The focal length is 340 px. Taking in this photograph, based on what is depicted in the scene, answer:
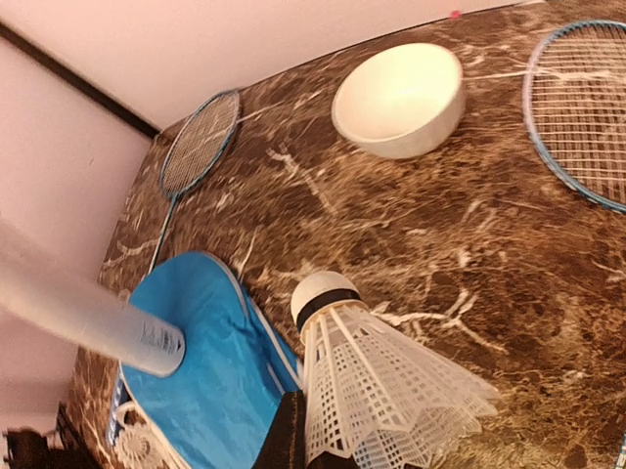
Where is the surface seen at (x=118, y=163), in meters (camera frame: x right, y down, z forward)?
(-0.467, -0.181, 0.745)

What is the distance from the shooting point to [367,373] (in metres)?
0.083

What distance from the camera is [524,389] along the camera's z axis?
17.0 cm

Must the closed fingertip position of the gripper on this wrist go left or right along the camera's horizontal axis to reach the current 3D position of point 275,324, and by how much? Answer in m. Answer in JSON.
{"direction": "left", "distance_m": 0.028}

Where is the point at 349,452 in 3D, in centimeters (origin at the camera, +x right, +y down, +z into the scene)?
(1.0, 4.7, 6.2)

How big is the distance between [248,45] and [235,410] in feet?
1.784

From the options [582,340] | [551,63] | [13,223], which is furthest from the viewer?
[13,223]

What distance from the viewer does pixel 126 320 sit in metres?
0.300

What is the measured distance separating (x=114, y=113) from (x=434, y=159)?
30.81 inches

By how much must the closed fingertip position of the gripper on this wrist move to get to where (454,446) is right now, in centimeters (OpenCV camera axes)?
(10.1, 9.1, 8.7)

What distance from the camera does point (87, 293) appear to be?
263 millimetres

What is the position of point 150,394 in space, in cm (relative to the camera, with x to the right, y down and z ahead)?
(-19.0, 19.7, 35.3)

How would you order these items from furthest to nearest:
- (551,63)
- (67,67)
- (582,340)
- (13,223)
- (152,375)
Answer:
(67,67), (13,223), (152,375), (551,63), (582,340)

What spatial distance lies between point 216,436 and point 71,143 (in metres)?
0.719

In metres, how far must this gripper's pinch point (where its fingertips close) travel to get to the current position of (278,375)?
0.192

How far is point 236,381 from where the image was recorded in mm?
302

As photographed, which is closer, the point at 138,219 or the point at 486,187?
the point at 486,187

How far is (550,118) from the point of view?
8.80 inches

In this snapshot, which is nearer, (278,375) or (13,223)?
(278,375)

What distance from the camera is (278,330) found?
30.8 centimetres

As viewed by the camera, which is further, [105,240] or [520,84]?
[105,240]

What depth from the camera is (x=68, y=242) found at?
639 millimetres

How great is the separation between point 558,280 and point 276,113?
1.353 feet

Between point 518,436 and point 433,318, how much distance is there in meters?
0.108

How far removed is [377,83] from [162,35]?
44.9 cm

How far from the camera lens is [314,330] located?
0.104m

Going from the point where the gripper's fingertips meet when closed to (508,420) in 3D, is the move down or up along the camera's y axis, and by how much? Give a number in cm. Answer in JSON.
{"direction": "down", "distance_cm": 6.9}
